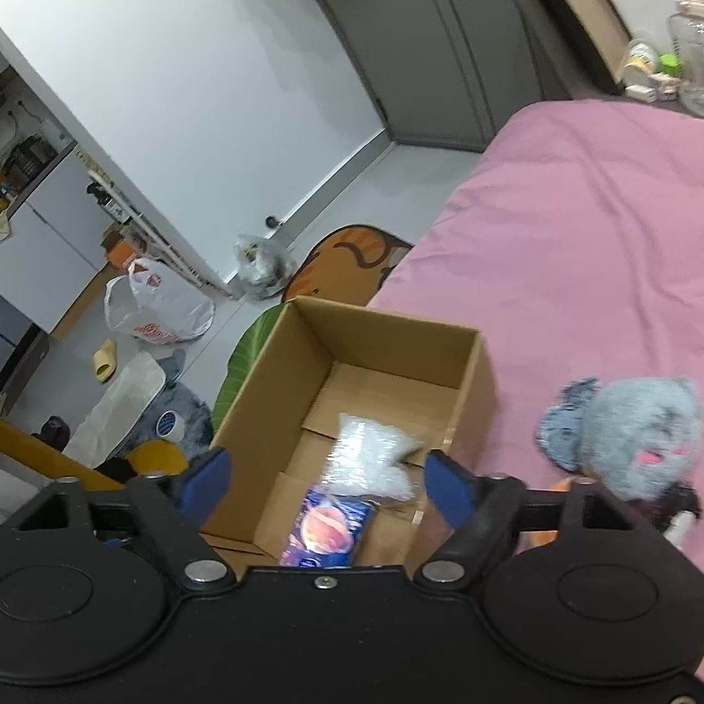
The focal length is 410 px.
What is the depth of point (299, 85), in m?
1.139
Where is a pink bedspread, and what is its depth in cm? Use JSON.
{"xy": [592, 245], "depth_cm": 31.3}
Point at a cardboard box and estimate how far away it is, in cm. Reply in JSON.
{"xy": [330, 358], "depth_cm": 36.7}
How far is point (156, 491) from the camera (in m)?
0.084
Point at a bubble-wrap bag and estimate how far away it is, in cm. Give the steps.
Pixel: (366, 453)
Endpoints: (365, 495), (381, 423)
Span in pixels = sqrt((381 - 365)**2 + (495 - 423)**2) = 74 px
True span ~ 5.2 cm
Depth = focal length * true span / span in pixels = 410 * 5.2 / 74 = 28.8 cm
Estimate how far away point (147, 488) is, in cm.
8.4
